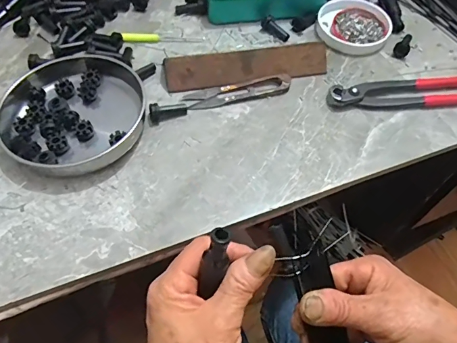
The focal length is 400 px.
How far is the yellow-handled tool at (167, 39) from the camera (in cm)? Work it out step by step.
Opposite edges: (122, 37), (205, 39)
True span across the view ≈ 10.0 cm
Span in pixels = sqrt((205 - 122)^2 + (39 - 37)^2) = 83 px
Depth = focal length * true span / span in pixels = 400 * 10.0 / 83 = 48.2 cm
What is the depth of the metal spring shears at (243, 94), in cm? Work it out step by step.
Opposite edges: (181, 101), (290, 78)
True span across the view ≈ 12.0 cm
Span in pixels = sqrt((290 - 181)^2 + (101 - 78)^2) = 111 px
Depth = focal length * true span / span in pixels = 400 * 12.0 / 111 = 43.2 cm
